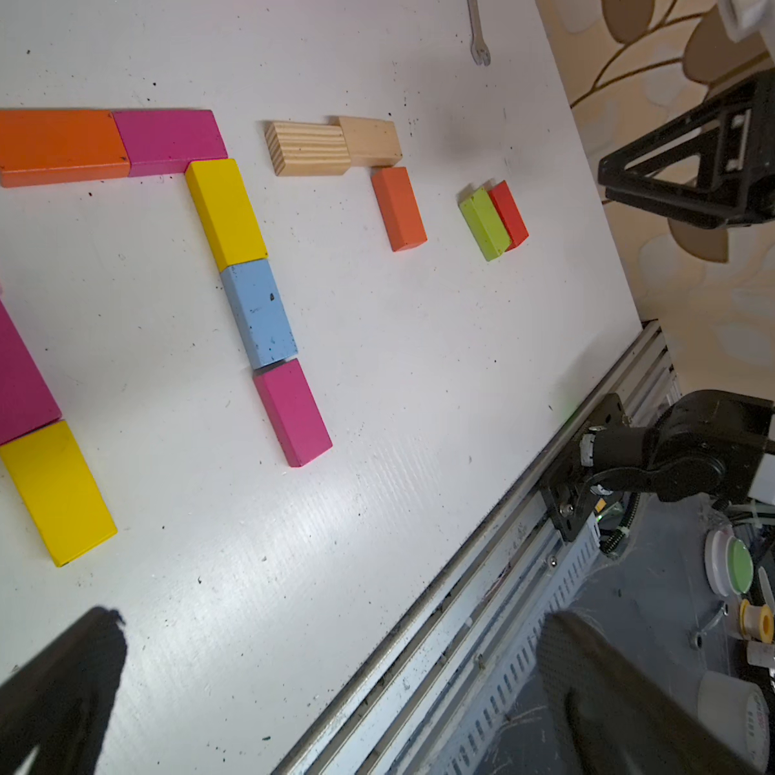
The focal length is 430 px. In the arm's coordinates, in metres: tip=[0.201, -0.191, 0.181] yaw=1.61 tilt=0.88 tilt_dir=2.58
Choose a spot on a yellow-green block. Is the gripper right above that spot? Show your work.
Yellow-green block: pixel (480, 214)
Going straight down, the gripper lands at: (156, 549)
Error right in the image ≈ 0.264 m
Error up in the image ≈ 0.267 m
Image right, in the arm's axes = (cos(yaw), sin(yaw)) = (cos(1.61), sin(1.61)) = (-0.039, 0.999)
Image up, in the arm's axes = (-sin(yaw), cos(yaw)) = (-0.999, -0.039)
Move = error right × image right + error up × image up = 0.264 × (-0.039, 0.999) + 0.267 × (-0.999, -0.039) = (-0.277, 0.253) m
New position = tip + move = (0.201, -0.191) + (-0.277, 0.253) = (-0.076, 0.062) m
Distance to move = √((-0.277)² + 0.253²) = 0.375 m
Lined up (within 0.02 m)? 0.375 ≥ 0.02, so no
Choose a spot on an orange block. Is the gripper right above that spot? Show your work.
Orange block: pixel (49, 146)
Going straight down, the gripper lands at: (156, 549)
Error right in the image ≈ -0.071 m
Error up in the image ≈ 0.185 m
Image right, in the arm's axes = (cos(yaw), sin(yaw)) = (cos(1.61), sin(1.61)) = (-0.039, 0.999)
Image up, in the arm's axes = (-sin(yaw), cos(yaw)) = (-0.999, -0.039)
Move = error right × image right + error up × image up = -0.071 × (-0.039, 0.999) + 0.185 × (-0.999, -0.039) = (-0.182, -0.078) m
New position = tip + move = (0.201, -0.191) + (-0.182, -0.078) = (0.019, -0.269) m
Distance to move = √((-0.182)² + (-0.078)²) = 0.198 m
Lined up (within 0.02 m)? 0.198 ≥ 0.02, so no
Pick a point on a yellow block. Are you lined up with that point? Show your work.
Yellow block: pixel (45, 461)
Going straight down, the gripper lands at: (156, 549)
Error right in the image ≈ -0.054 m
Error up in the image ≈ 0.041 m
Image right, in the arm's axes = (cos(yaw), sin(yaw)) = (cos(1.61), sin(1.61)) = (-0.039, 0.999)
Image up, in the arm's axes = (-sin(yaw), cos(yaw)) = (-0.999, -0.039)
Move = error right × image right + error up × image up = -0.054 × (-0.039, 0.999) + 0.041 × (-0.999, -0.039) = (-0.039, -0.056) m
New position = tip + move = (0.201, -0.191) + (-0.039, -0.056) = (0.162, -0.247) m
Distance to move = √((-0.039)² + (-0.056)²) = 0.068 m
Lined up (within 0.02 m)? 0.068 ≥ 0.02, so no
